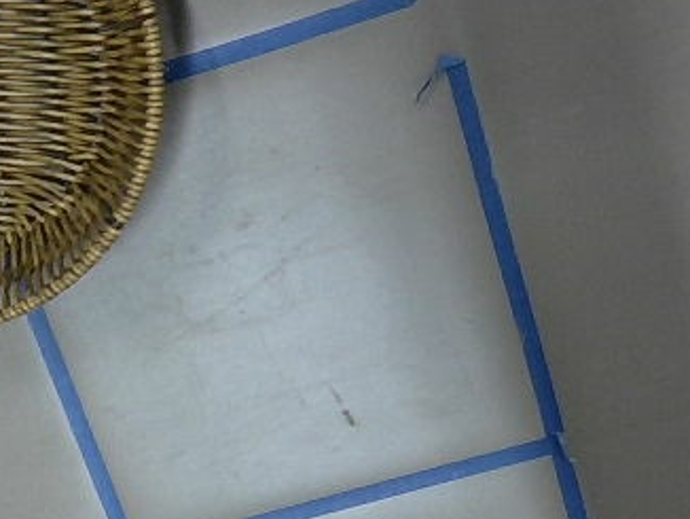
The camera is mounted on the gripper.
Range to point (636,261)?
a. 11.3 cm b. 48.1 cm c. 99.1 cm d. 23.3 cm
b. 48.1 cm
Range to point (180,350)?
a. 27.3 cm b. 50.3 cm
b. 50.3 cm
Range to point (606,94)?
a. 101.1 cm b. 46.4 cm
b. 46.4 cm
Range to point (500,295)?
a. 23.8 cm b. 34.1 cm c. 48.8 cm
c. 48.8 cm
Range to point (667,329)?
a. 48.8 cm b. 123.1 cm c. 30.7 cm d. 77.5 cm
a. 48.8 cm
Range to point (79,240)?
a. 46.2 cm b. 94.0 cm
a. 46.2 cm
